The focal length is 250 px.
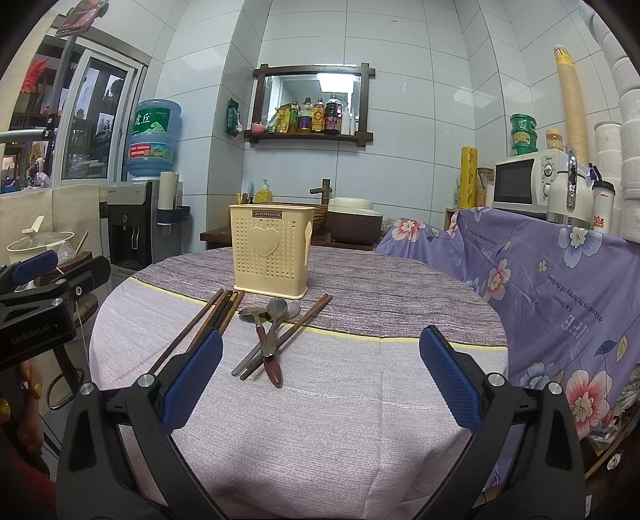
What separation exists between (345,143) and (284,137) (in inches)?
14.25

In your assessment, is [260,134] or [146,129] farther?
[260,134]

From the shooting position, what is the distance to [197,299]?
380 mm

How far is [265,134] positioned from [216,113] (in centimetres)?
35.7

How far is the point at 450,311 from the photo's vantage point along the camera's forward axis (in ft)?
1.248

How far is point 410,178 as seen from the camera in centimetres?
135.2

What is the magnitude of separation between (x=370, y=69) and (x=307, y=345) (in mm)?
1592

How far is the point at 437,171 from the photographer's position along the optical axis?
132.1 centimetres

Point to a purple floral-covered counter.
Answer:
(560, 272)

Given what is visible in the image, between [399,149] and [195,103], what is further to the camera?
[399,149]

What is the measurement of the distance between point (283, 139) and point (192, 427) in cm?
151.6

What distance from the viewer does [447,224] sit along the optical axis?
4.406 ft

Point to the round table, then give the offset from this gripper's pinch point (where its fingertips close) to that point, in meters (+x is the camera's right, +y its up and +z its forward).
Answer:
(360, 420), offset (0.032, -0.098, 0.041)

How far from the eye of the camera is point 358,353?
27.3 cm

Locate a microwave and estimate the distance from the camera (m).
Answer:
(524, 180), 0.700 m

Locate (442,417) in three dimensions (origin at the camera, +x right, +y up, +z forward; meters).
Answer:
(0.108, -0.141, 0.165)

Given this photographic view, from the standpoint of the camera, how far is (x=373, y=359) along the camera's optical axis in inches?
10.21

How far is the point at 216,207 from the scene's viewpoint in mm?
1197

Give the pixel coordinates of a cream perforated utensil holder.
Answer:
(270, 253)

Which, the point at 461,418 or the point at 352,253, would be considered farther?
the point at 352,253

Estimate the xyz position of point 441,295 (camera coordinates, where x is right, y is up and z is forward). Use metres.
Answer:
(0.242, -0.075, 0.450)
